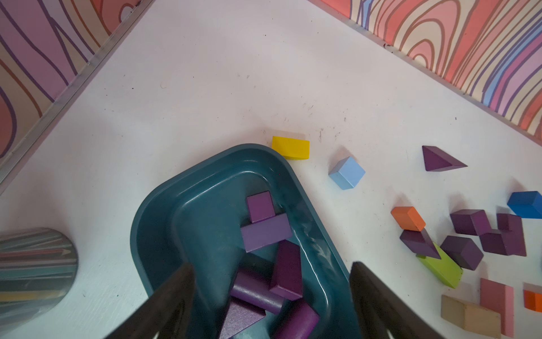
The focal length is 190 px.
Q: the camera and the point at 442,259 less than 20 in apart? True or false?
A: True.
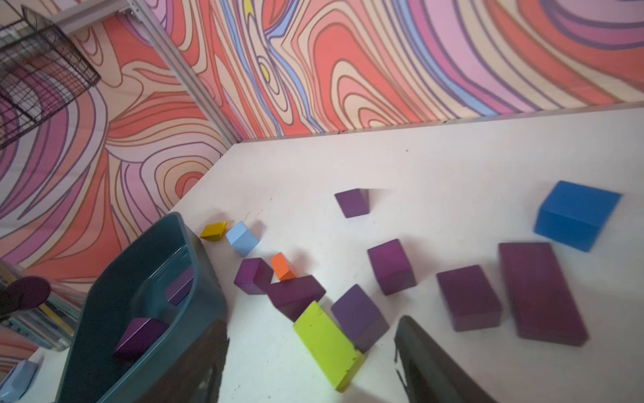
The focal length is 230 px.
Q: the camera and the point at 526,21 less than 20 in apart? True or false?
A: True.
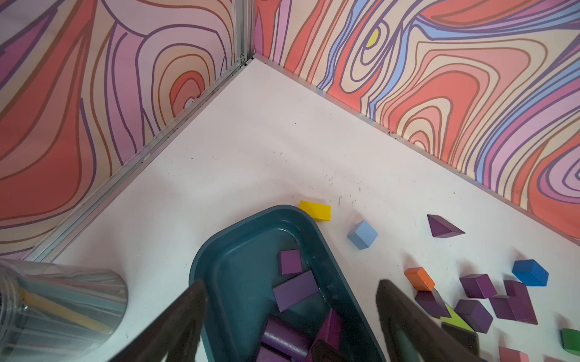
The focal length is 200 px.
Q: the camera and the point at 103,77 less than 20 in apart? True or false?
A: True.
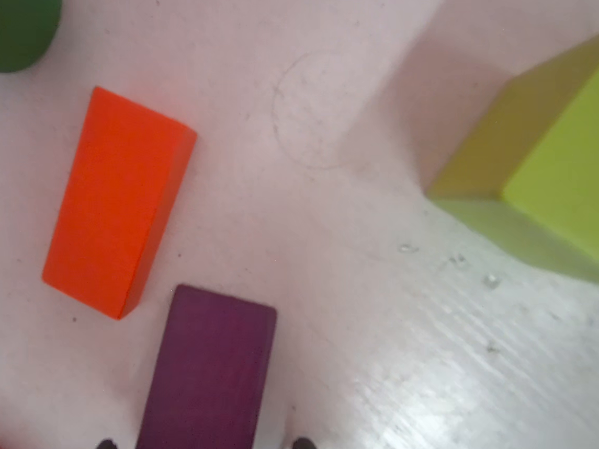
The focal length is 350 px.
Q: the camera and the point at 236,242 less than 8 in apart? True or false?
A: True.
